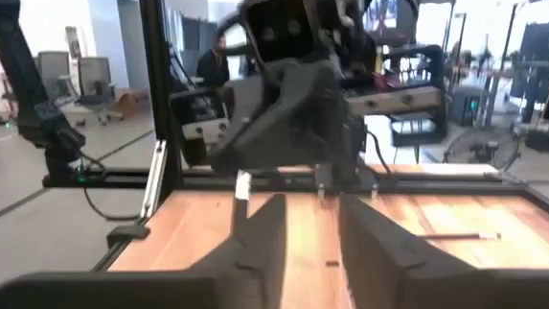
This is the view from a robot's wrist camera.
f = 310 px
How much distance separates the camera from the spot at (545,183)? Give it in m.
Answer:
2.630 m.
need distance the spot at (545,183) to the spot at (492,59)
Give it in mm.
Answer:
2225 mm.
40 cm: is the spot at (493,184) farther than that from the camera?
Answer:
Yes.
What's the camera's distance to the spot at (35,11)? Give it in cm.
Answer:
434.3 cm.
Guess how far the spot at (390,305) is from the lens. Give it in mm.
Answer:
65 mm.
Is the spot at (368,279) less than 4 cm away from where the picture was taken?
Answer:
No.
